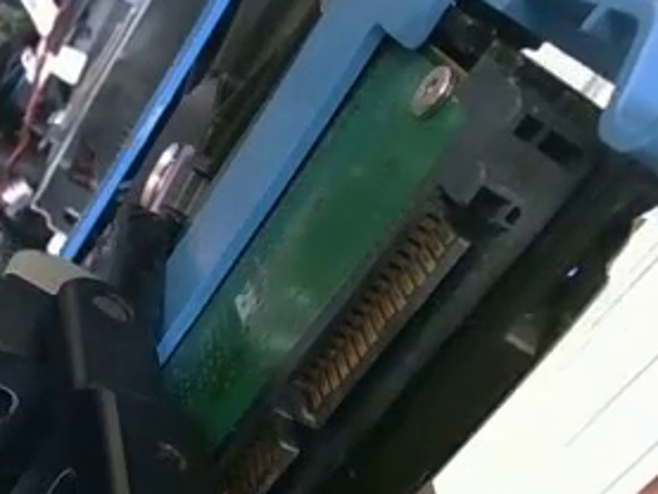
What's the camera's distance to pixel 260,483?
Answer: About 4.4 in
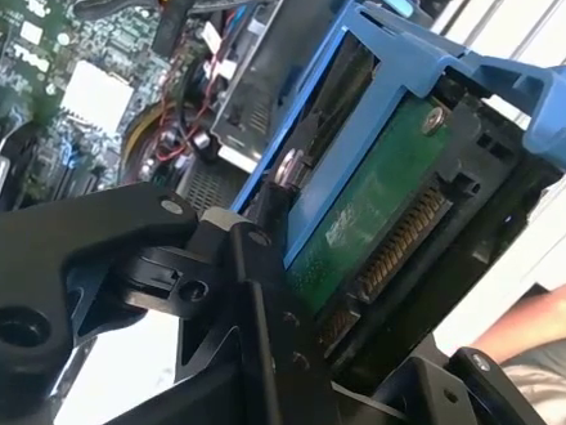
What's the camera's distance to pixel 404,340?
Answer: About 4.3 in
